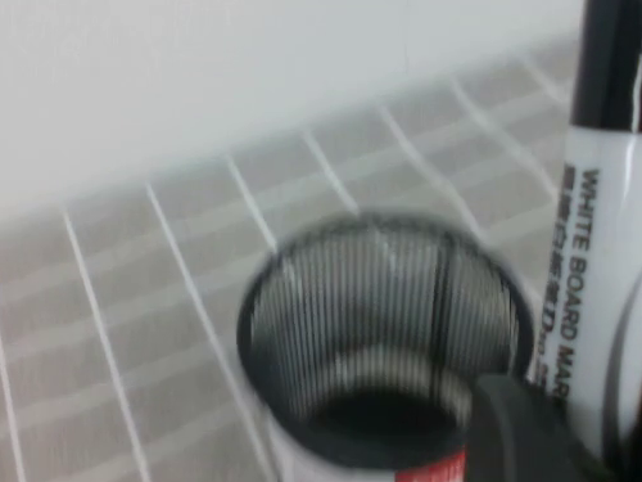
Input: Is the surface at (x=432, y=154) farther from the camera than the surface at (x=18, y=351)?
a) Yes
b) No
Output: a
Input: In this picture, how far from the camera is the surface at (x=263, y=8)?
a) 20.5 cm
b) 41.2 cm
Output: b
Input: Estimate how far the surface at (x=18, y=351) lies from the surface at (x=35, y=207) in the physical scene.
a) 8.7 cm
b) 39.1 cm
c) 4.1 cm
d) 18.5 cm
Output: a
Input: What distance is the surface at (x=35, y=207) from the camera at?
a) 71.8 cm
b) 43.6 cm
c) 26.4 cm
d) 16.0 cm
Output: b
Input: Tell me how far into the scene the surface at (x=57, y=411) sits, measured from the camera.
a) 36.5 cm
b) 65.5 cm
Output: a
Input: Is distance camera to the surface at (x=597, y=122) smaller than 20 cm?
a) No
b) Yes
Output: b
